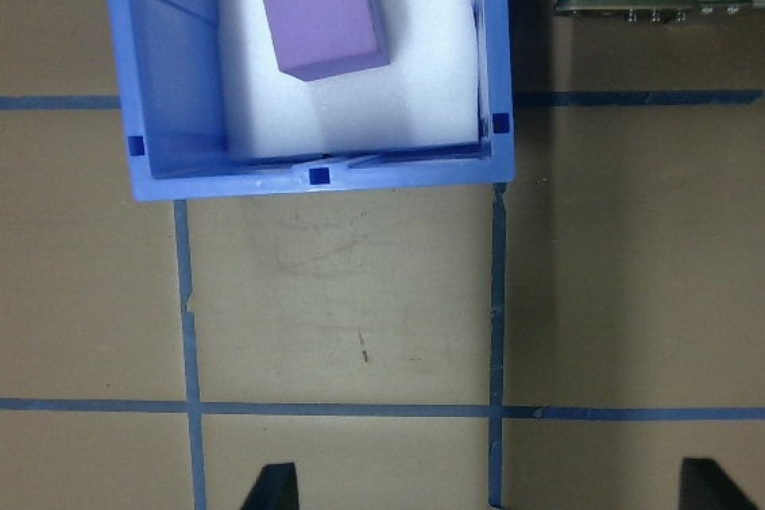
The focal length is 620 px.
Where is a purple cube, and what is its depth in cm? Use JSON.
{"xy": [324, 10], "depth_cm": 36.4}
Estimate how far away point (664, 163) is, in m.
0.446
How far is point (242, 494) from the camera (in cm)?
51.4
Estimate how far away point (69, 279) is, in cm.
48.8
